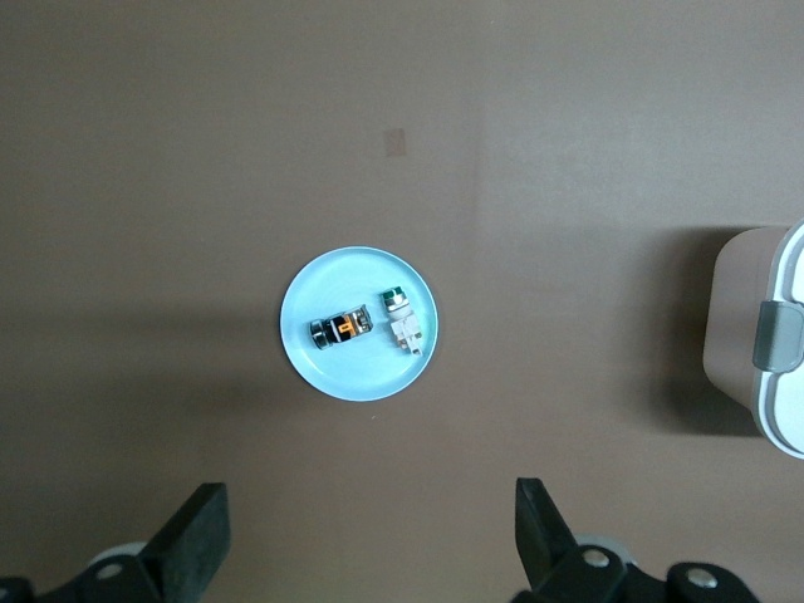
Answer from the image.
Q1. Is the lid at (780,327) left or right of the gripper, and by how much? (Unit: centimetres) Count right as positive.
A1. 34.4

Q2. Wrist camera view: which way, up or down, to aim the gripper at the lid at (780,327)?
A2. up

Q3. Is the pale blue plate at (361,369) left or right of the gripper, and by how much? (Unit: centimetres) Positive means right.
A3. -4.5

Q4. Is the gripper going to be short of the lid at (780,327) even after moving 50 cm in the direction it points? True or false?
A4. False.

Q5. How far ahead of the fingertips is the pale blue plate, measured along the gripper's pointing direction? (Unit: centimetres)
A5. 42.4

